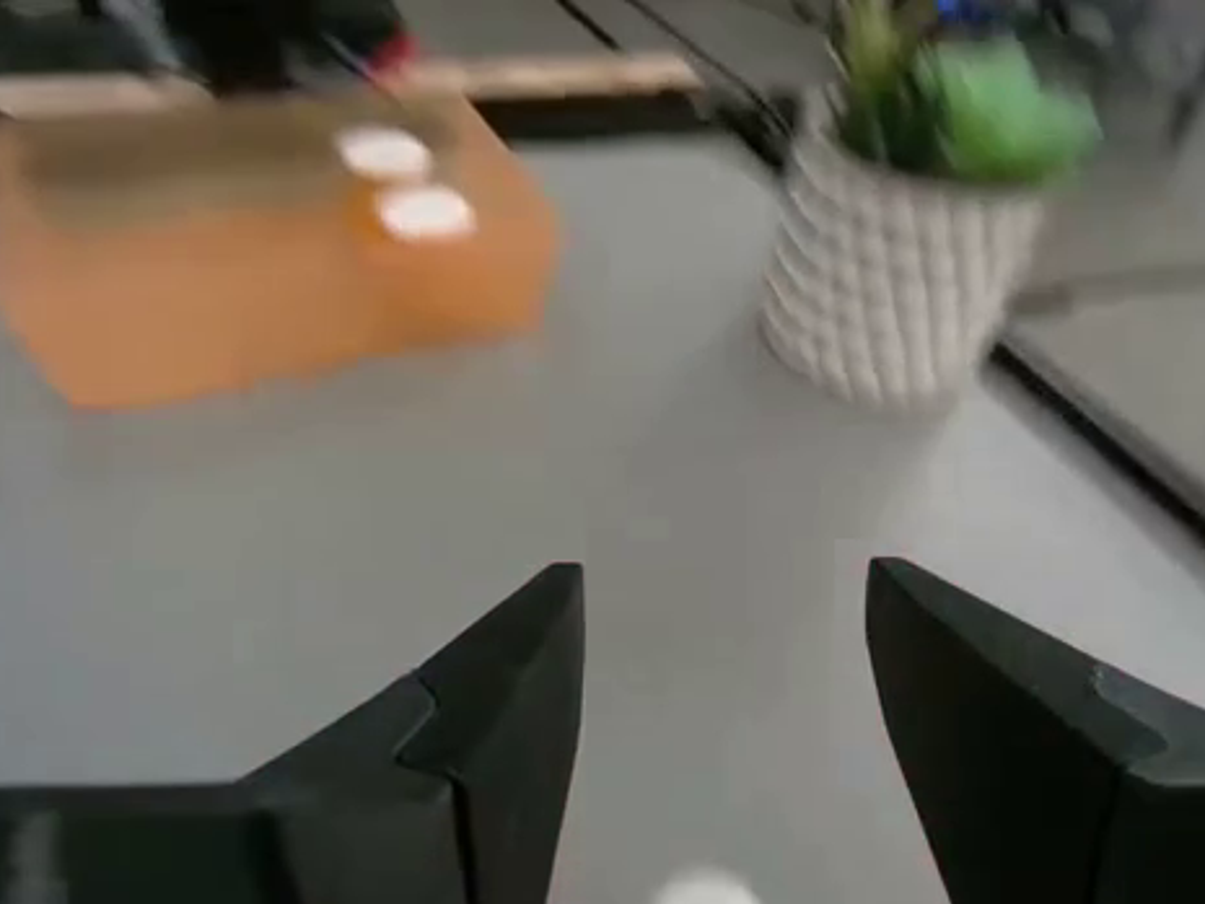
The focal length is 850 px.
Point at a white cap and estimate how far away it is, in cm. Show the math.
Position in the image: (384, 154)
Edges: (337, 148), (432, 158)
Span in the image = sqrt((432 - 337)**2 + (158 - 148)**2) = 96 px
Actual span ~ 5.1 cm
Distance = focal length * actual span / span in the image = 850 * 5.1 / 96 = 45.2 cm
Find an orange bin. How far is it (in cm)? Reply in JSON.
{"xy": [206, 273], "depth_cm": 35.9}
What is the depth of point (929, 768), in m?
0.09
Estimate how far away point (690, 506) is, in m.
0.38
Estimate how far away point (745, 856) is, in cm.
26.9
